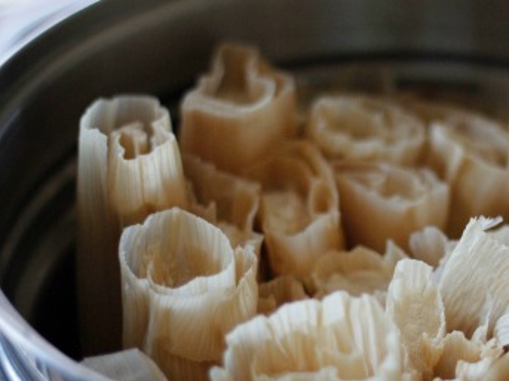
Estimate the camera's range to the corn husk wrapper at (117,199).
69.0 centimeters.
Estimate the camera's range to the spot at pixel (120,211).
69.2 centimeters.
Estimate the camera's range to the spot at pixel (61,196).
75.6 centimeters.
Estimate the camera's range to the spot at pixel (453,322).
68.0 centimeters.
Estimate the camera's range to the spot at pixel (425,184).
78.1 centimeters.
I want to know how far the spot at pixel (61,196) is from the corn husk wrapper at (117,199).
7.6 centimeters.
Give me the direct distance from the spot at pixel (453,322) to the spot at pixel (425,184).
12.0 centimeters.
